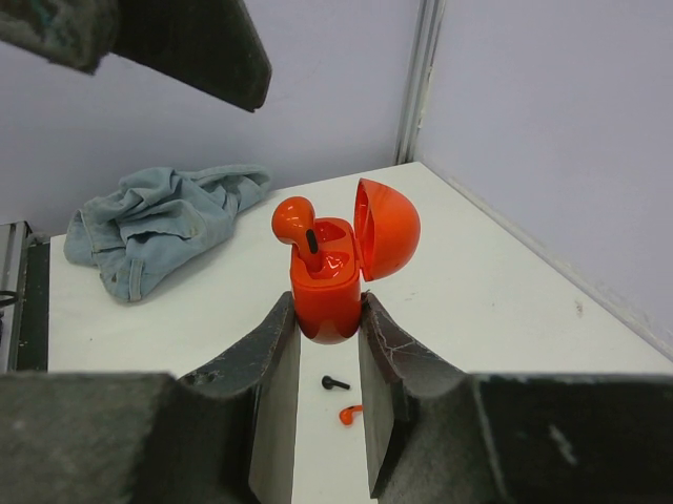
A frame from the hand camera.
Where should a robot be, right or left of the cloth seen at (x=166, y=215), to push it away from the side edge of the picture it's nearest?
left
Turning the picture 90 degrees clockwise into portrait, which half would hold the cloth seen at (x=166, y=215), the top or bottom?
top
